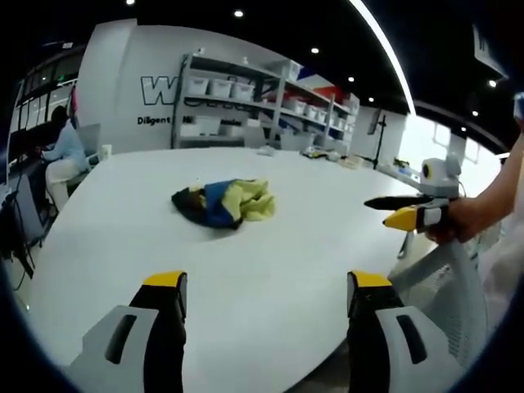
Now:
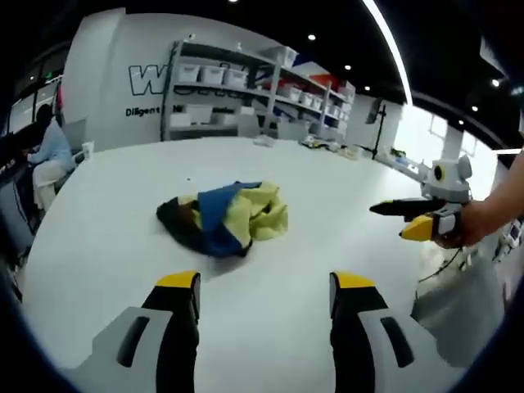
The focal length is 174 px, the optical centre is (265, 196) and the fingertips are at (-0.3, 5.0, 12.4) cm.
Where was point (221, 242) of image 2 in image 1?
[219, 215]
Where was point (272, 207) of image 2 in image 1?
[261, 196]
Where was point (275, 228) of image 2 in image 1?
[263, 212]
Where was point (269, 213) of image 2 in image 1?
[258, 200]
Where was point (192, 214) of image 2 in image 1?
[199, 198]
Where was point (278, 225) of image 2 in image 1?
[265, 211]
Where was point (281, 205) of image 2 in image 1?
[268, 196]
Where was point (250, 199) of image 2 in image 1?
[242, 187]
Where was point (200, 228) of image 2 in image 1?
[204, 207]
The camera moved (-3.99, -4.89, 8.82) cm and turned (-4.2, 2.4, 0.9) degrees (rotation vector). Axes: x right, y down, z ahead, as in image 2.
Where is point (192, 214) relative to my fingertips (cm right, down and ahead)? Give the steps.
Same point in image 1: (199, 198)
Lens distortion: small
Without the rotation = (199, 198) rotated by (4.2, -2.4, -0.9) degrees = (190, 186)
Shift in y = 186 - 214 = -28 px
Pixels from centre = 186 - 196 = -10 px
Depth = (focal length × move down - pixels from centre × move ahead) / shift = (174 × (-4.89) - (-10) × 8.82) / (-28) = (-850.86 - (-88.2)) / (-28) = -762.66 / (-28) = 27.2 cm
Right of the camera ≈ -12.1 cm
Down from the camera ≈ 3.1 cm
Offset = (right, down, depth) - fingertips = (-12.1, 3.1, 27.2) - (-0.3, 5.0, 12.4) = (-11.8, -1.9, 14.8) cm
Is that point where the fingertips would close? no
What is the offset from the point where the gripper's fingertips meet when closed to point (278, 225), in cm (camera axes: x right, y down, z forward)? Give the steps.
Same point in image 1: (265, 211)
Lens distortion: small
Without the rotation = (265, 211) rotated by (4.2, -2.4, -0.9) degrees = (258, 198)
Shift in y = 198 - 225 = -27 px
Pixels from centre = 198 - 196 = 2 px
Depth = (focal length × move down - pixels from centre × move ahead) / shift = (174 × (-4.89) - 2 × 8.82) / (-27) = (-850.86 - 17.64) / (-27) = -868.5 / (-27) = 32.2 cm
Right of the camera = (x - centre x) × depth / focal length = (278 - 265) × 32.2 / 174 = 2.4 cm
Down from the camera = (y - centre y) × depth / focal length = (225 - 196) × 32.2 / 174 = 5.4 cm
Offset = (right, down, depth) - fingertips = (2.4, 5.4, 32.2) - (-0.3, 5.0, 12.4) = (2.7, 0.4, 19.8) cm
Is that point where the fingertips would close? no
